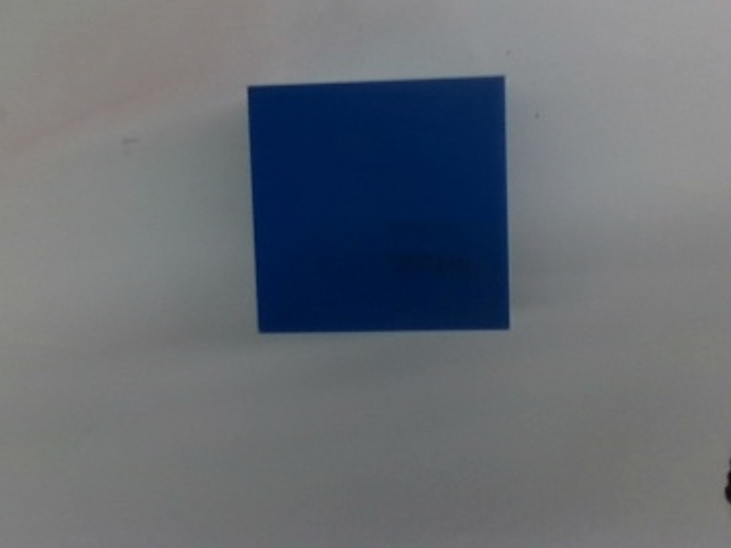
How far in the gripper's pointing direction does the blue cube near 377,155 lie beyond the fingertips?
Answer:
0.060 m
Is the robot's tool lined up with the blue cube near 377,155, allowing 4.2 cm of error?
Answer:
Yes
